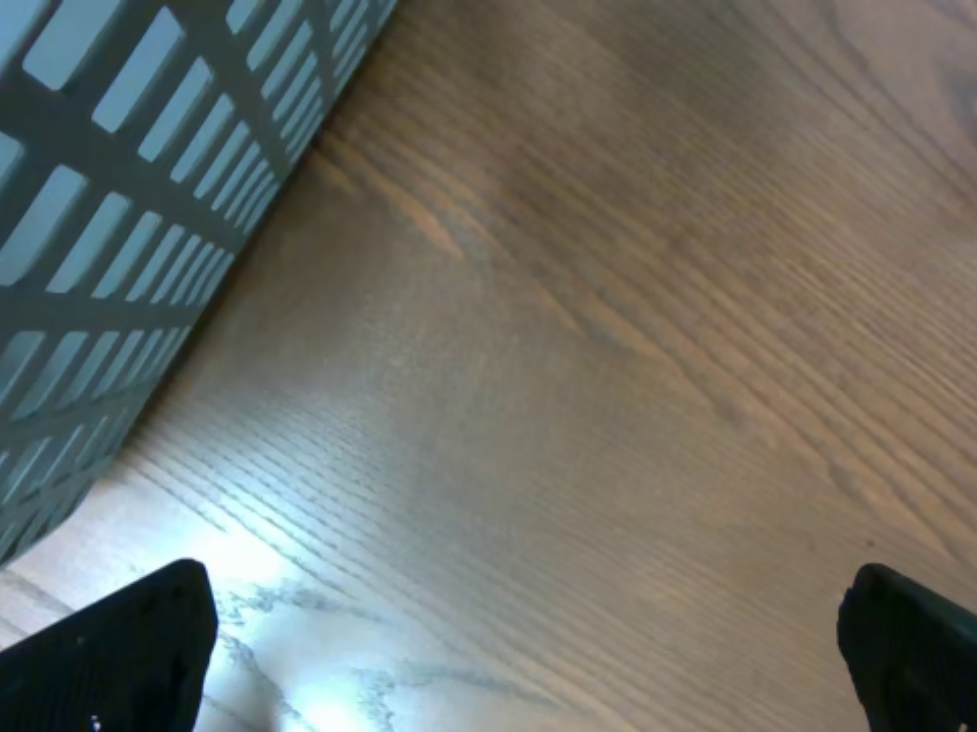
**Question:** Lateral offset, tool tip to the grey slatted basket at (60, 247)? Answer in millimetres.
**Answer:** left: 102mm

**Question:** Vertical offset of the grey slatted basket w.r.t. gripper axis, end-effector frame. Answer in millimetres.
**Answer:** up: 32mm

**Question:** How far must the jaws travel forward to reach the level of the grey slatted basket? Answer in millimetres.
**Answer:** about 71mm

